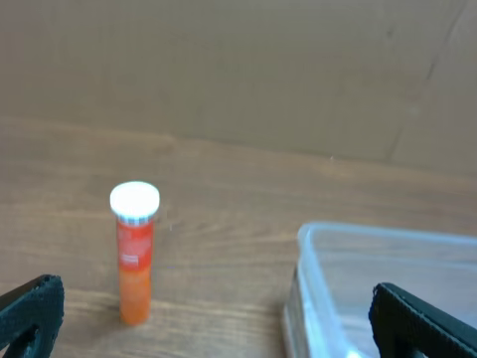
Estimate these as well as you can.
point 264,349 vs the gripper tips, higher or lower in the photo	lower
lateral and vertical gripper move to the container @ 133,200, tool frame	left 6cm, then down 4cm
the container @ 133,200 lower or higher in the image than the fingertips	higher
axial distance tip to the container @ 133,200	13cm
